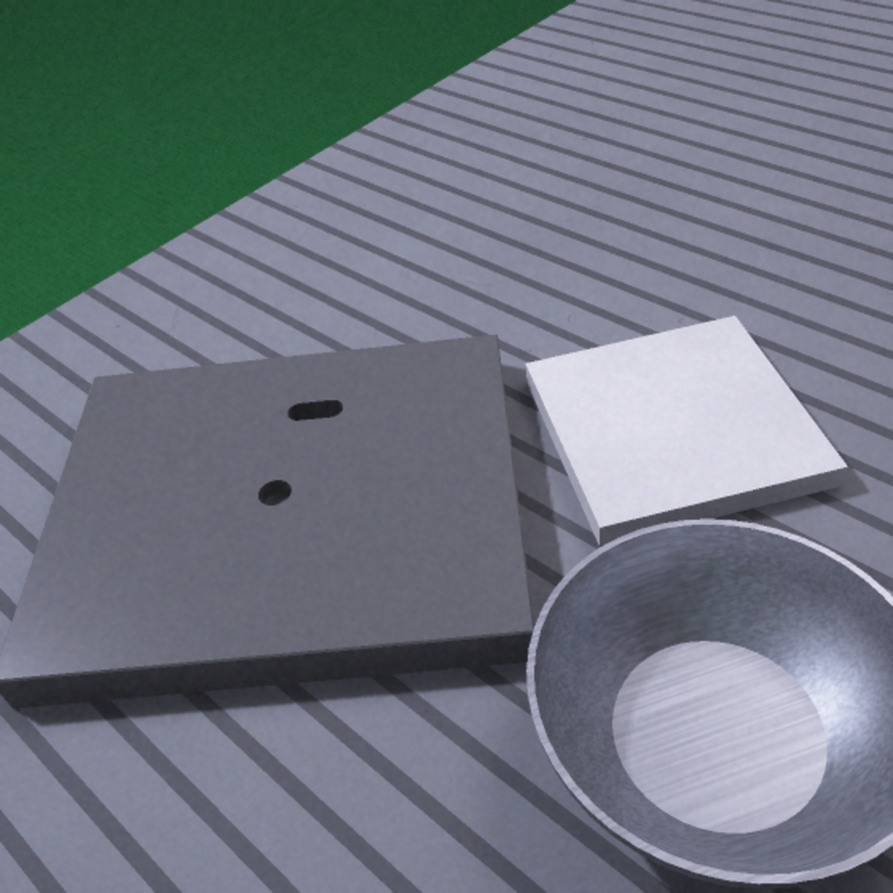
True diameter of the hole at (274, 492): 0.01 m
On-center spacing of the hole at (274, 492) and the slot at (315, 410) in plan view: 0.03 m
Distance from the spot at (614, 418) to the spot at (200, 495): 0.12 m
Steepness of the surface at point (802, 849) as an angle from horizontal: 45 deg
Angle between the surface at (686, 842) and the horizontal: 42 deg
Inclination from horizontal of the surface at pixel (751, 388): 0 deg
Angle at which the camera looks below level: 45 deg
